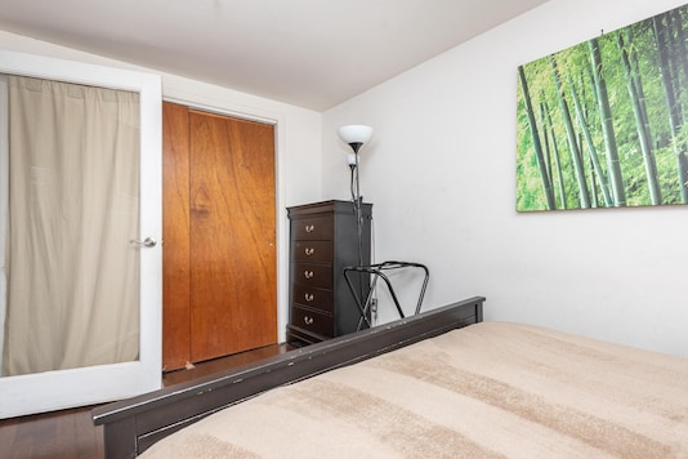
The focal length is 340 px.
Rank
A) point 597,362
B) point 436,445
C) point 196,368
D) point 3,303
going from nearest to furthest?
point 436,445
point 597,362
point 3,303
point 196,368

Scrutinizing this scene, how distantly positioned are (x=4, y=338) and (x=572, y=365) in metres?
2.66

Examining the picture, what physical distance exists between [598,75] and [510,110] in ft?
1.33

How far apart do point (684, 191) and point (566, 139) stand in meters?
0.50

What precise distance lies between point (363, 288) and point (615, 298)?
1.54 metres

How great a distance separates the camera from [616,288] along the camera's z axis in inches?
65.0

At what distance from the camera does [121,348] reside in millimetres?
2040

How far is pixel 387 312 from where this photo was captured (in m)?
2.75

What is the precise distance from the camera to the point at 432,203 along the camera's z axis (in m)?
2.38

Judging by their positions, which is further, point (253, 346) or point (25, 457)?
point (253, 346)

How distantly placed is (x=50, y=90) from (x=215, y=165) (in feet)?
3.69

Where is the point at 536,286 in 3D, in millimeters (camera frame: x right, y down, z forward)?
(1006, 300, 1887)

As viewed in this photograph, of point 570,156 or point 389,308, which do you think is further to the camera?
point 389,308

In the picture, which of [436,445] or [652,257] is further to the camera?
[652,257]

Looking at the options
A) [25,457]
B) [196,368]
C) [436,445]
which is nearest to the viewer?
[436,445]

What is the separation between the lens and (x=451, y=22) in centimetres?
199

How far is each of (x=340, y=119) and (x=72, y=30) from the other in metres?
2.00

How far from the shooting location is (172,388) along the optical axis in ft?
2.52

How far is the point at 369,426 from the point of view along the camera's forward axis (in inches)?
28.4

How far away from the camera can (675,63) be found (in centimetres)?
147

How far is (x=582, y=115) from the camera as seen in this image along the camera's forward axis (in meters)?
1.71

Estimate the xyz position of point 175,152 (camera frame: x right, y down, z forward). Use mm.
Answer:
(-1288, -586, 2513)

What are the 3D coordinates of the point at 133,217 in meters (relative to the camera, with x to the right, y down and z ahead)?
(-1.34, -0.08, 2.08)
